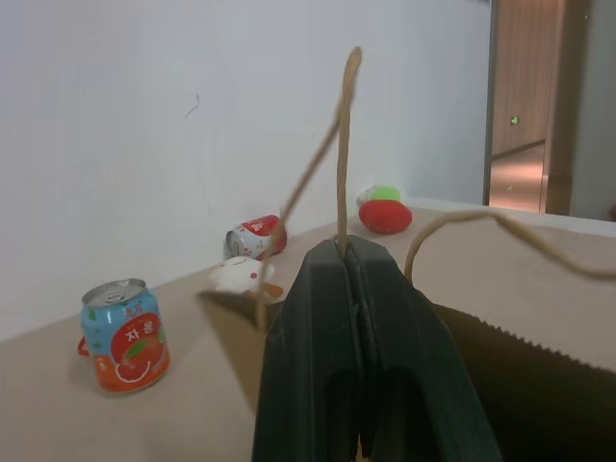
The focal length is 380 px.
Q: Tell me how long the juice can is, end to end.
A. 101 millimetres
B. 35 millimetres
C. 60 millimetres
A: A
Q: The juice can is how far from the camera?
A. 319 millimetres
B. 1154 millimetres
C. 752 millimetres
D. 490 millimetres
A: A
